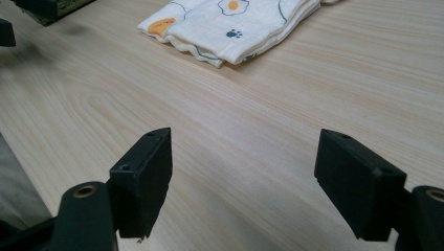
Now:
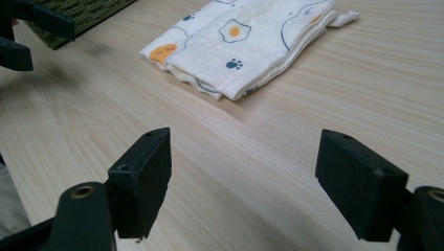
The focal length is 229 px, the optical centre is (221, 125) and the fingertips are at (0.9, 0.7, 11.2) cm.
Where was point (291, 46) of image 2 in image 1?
[288, 17]
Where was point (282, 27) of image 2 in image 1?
[279, 1]
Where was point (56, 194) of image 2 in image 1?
[56, 154]
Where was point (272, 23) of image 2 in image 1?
out of view
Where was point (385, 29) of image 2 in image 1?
[375, 6]
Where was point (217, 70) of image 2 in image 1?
[217, 38]
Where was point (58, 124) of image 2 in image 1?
[54, 93]
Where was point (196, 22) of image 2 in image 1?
out of view
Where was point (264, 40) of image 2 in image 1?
[262, 13]
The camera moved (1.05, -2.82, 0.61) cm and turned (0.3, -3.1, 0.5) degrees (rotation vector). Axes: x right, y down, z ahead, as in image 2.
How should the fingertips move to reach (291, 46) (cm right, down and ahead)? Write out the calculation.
Match in image 1: (288, 17)
Lens distortion: small
With the camera's turn undone = (288, 17) rotated by (-0.3, 3.1, -0.5) degrees = (301, 16)
Shift in y = 16 − 46 = -30 px
Pixels from centre = 16 − 125 = -109 px
Depth = (focal length × move down − pixels from centre × move ahead) ÷ shift = (229 × (-2.82) − (-109) × 0.61) ÷ (-30) = (-645.78 − (-66.49)) ÷ (-30) = -579.29 ÷ (-30) = 19.3 cm
Right of the camera = (x − centre x) × depth ÷ focal length = (291 − 221) × 19.3 ÷ 229 = 5.9 cm
Down from the camera = (y − centre y) × depth ÷ focal length = (46 − 125) × 19.3 ÷ 229 = -6.7 cm
Offset = (right, down, depth) − fingertips = (5.9, -6.7, 19.3) − (0.9, 0.7, 11.2) = (5.0, -7.4, 8.1) cm
Between the fingers? no
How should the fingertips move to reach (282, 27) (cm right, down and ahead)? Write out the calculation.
Match in image 1: (279, 1)
Lens distortion: small
With the camera's turn undone = (279, 1) rotated by (-0.3, 3.1, -0.5) degrees = (291, 0)
Shift in y = 0 − 27 = -27 px
Pixels from centre = 0 − 125 = -125 px
Depth = (focal length × move down − pixels from centre × move ahead) ÷ shift = (229 × (-2.82) − (-125) × 0.61) ÷ (-27) = (-645.78 − (-76.25)) ÷ (-27) = -569.53 ÷ (-27) = 21.1 cm
Right of the camera = (x − centre x) × depth ÷ focal length = (282 − 221) × 21.1 ÷ 229 = 5.6 cm
Down from the camera = (y − centre y) × depth ÷ focal length = (27 − 125) × 21.1 ÷ 229 = -9.0 cm
Offset = (right, down, depth) − fingertips = (5.6, -9.0, 21.1) − (0.9, 0.7, 11.2) = (4.7, -9.7, 9.9) cm
Between the fingers? no
